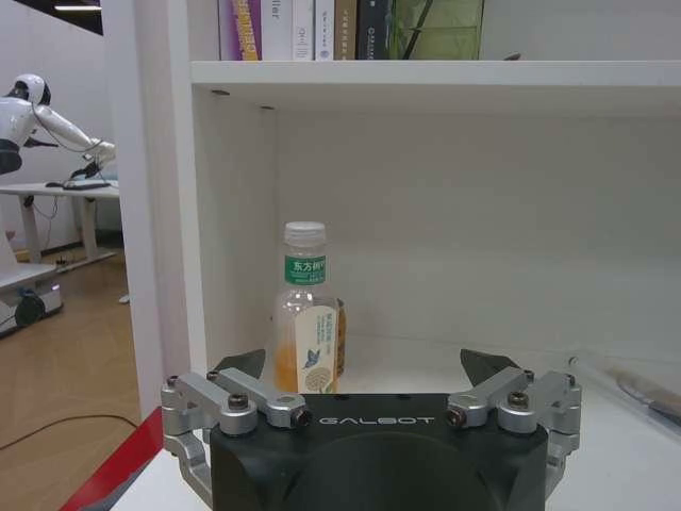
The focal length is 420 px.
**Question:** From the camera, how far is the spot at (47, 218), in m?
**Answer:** 3.519

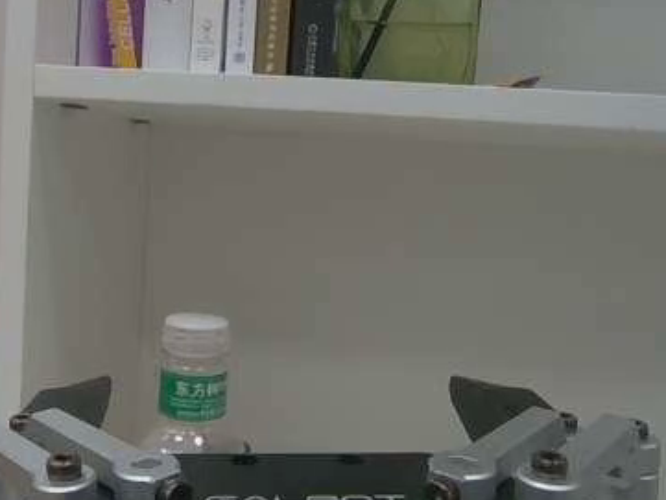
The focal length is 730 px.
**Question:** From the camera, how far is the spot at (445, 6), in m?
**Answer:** 0.481

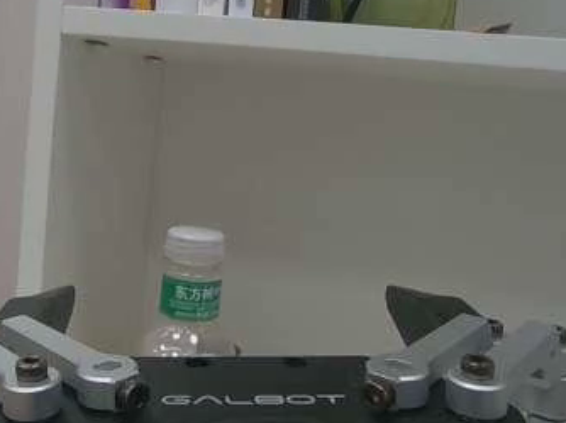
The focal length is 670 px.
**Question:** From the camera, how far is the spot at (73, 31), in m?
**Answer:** 0.405

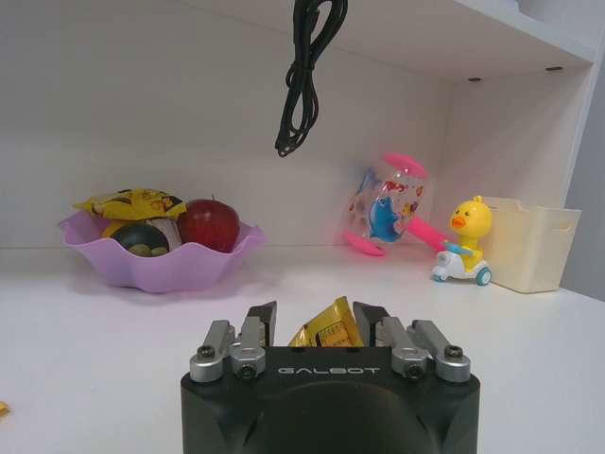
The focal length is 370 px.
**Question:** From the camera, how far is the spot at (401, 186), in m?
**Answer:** 0.586

